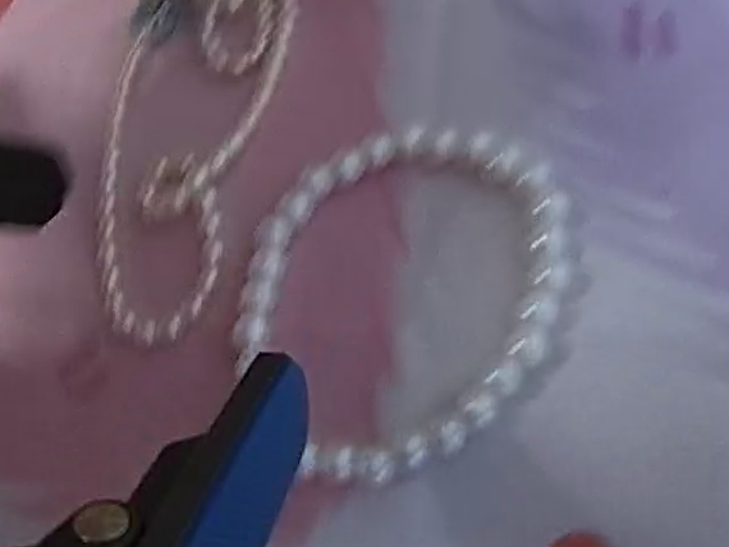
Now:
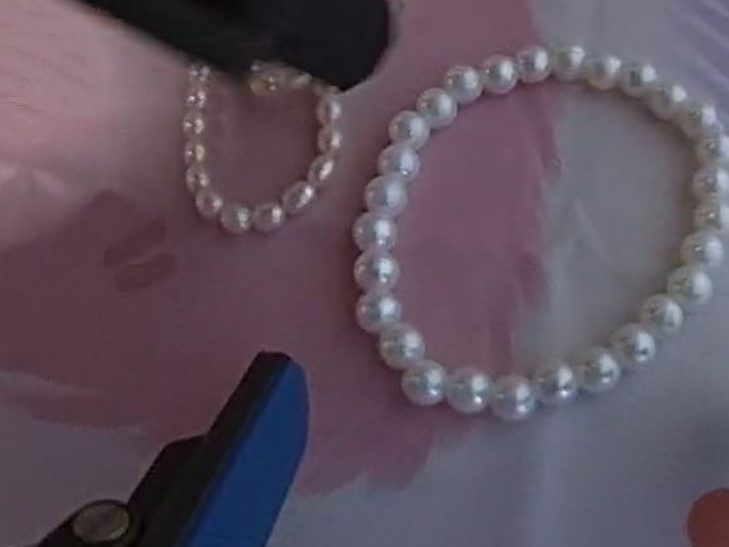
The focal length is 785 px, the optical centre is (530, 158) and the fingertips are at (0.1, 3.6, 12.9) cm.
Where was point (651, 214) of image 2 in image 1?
[493, 281]
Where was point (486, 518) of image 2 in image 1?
out of view
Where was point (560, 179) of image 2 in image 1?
[410, 258]
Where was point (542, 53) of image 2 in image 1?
[384, 139]
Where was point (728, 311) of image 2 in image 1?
[570, 364]
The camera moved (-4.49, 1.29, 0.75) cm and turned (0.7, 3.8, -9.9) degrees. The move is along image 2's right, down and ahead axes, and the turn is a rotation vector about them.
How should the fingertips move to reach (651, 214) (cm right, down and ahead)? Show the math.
Same point in image 1: (493, 281)
Lens distortion: small
Without the rotation = (493, 281) rotated by (-0.7, -3.8, 9.9) degrees = (419, 279)
Parallax in x = 419 - 651 = -232 px
Pixels from centre = 419 - 530 = -111 px
Depth = (focal length × move right - pixels from centre × move ahead) / parallax = (785 × (-4.49) - (-111) × 0.75) / (-232) = (-3524.65 - (-83.25)) / (-232) = -3441.4 / (-232) = 14.8 cm
Right of the camera = (x - centre x) × depth / focal length = (651 - 530) × 14.8 / 785 = 2.3 cm
Down from the camera = (y - centre y) × depth / focal length = (214 - 158) × 14.8 / 785 = 1.1 cm
Offset = (right, down, depth) - fingertips = (2.3, 1.1, 14.8) - (0.1, 3.6, 12.9) = (2.2, -2.5, 1.9) cm
Is that point where the fingertips would close? no
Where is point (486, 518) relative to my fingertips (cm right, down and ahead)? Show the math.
Same point in image 1: out of view, so can't triangulate
Depth ≈ 12.0 cm
Right of the camera ≈ -0.7 cm
Down from the camera ≈ 6.0 cm
Offset = (right, down, depth) - fingertips = (-0.7, 6.0, 12.0) - (0.1, 3.6, 12.9) = (-0.8, 2.4, -0.9) cm
Is that point where the fingertips would close? no
